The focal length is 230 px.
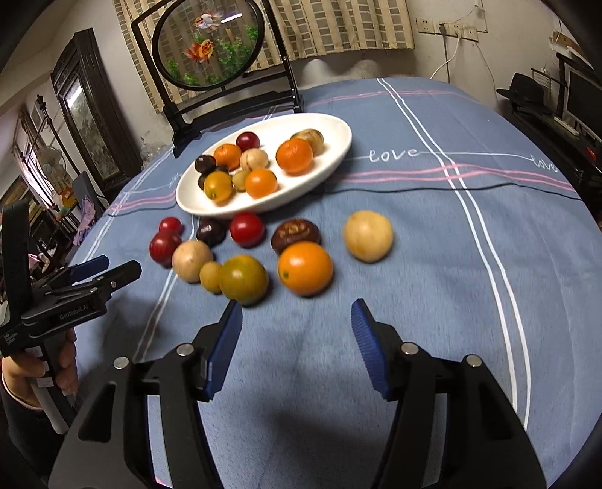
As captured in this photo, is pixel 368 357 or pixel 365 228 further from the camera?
pixel 365 228

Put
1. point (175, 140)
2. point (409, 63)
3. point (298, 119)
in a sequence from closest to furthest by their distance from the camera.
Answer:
point (298, 119), point (175, 140), point (409, 63)

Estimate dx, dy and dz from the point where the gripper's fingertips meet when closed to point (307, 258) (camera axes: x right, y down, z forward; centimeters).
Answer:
(0.5, -2.8, 2.4)

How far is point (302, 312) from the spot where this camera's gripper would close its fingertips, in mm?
36

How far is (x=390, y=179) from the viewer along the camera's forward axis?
8.96 inches

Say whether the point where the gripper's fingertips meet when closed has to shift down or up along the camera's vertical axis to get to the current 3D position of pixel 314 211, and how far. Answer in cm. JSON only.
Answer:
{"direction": "up", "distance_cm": 7.1}

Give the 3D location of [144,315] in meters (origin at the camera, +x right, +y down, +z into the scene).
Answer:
(-0.165, 0.075, 0.201)

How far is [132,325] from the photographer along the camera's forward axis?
7.65 inches

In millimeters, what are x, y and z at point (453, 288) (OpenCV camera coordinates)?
(113, 31, 138)

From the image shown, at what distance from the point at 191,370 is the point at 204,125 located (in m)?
0.64

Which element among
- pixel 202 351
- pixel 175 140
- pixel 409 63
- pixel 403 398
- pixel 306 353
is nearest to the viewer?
pixel 403 398

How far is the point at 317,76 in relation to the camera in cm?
91.7

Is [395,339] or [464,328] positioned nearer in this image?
[395,339]

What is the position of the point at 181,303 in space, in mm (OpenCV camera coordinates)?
(-113, 56, 199)

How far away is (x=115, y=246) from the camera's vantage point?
0.32 m

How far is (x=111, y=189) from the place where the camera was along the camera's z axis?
1394mm

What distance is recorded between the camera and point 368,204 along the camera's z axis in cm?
21.4

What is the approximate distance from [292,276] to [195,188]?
0.25 m

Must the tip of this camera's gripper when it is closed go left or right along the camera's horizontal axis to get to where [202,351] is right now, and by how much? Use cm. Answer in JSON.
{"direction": "left", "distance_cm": 3.6}

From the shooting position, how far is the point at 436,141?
250 mm

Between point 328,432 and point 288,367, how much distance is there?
2.05 inches

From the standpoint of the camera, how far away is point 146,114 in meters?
1.13

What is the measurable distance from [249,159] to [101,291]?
235 millimetres

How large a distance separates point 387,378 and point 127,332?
25.6 cm

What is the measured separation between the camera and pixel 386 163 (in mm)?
249

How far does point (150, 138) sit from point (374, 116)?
5.258 ft
